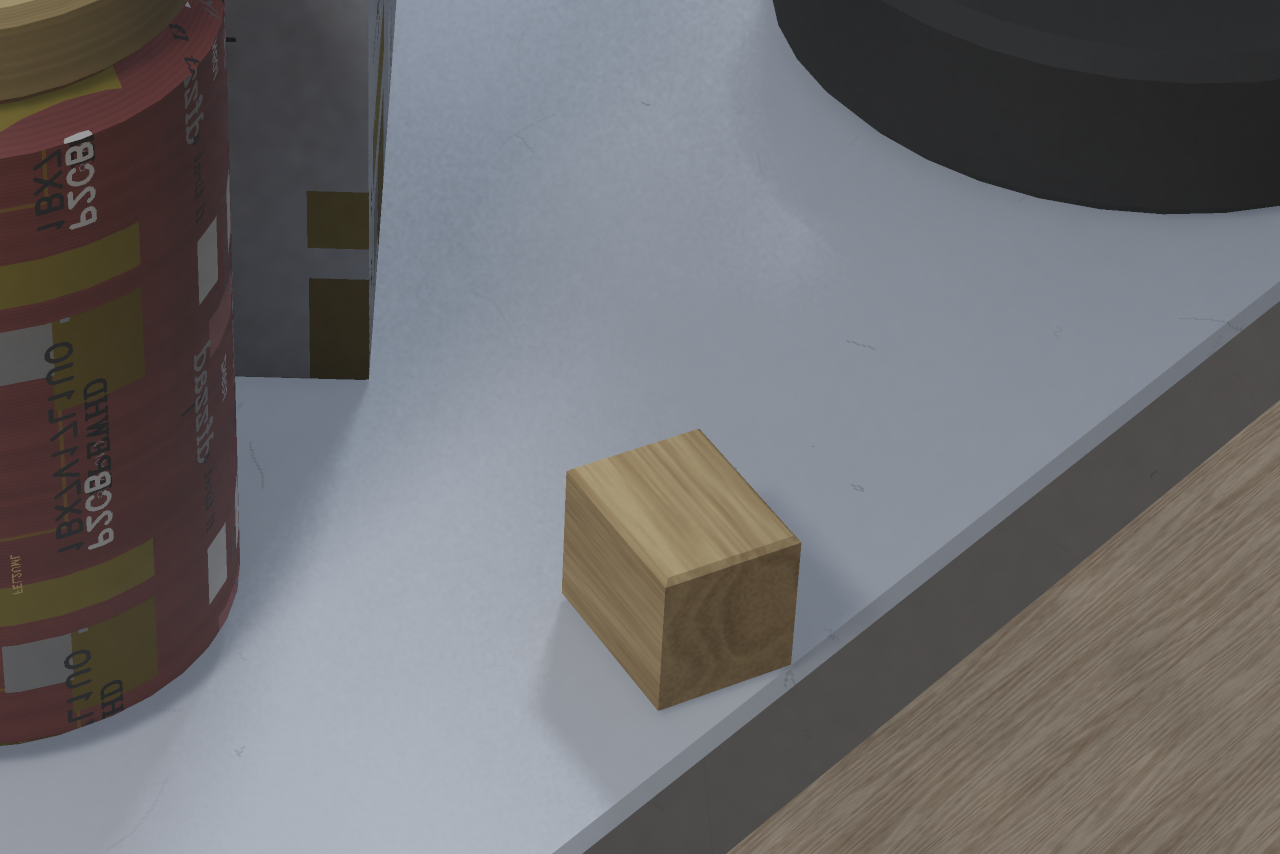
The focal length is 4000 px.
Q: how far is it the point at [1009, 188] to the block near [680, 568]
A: 15.6 centimetres
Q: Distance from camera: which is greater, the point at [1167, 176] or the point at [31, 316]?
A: the point at [1167, 176]
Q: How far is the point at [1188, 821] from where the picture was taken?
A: 193.0 centimetres
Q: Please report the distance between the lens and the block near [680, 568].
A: 60.1 centimetres
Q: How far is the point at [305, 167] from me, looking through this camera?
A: 65.0 centimetres
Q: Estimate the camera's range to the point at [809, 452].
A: 66.8 centimetres
